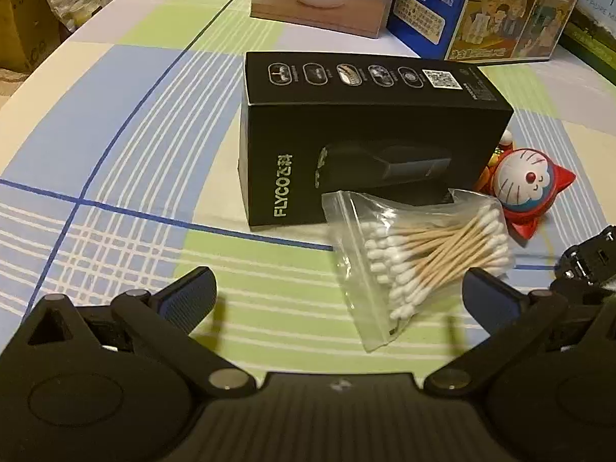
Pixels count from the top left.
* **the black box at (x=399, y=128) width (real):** 7 centimetres
